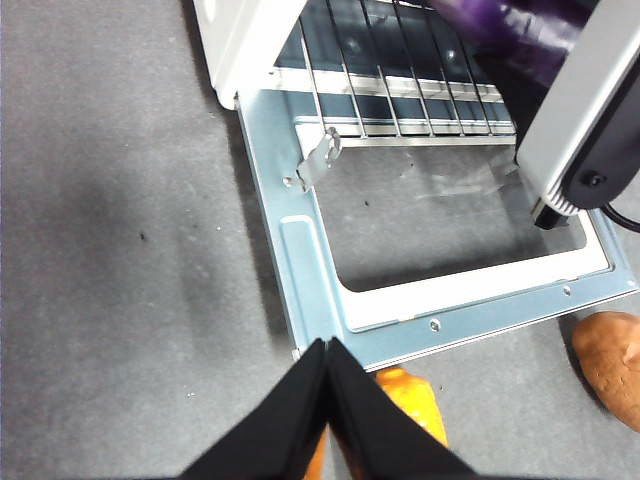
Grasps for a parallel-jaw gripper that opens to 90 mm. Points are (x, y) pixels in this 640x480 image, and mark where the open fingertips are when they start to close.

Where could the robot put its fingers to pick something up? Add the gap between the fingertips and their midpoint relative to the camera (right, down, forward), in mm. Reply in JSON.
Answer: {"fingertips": [[289, 174], [333, 165]], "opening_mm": 29, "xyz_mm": [-8, -38, 246]}

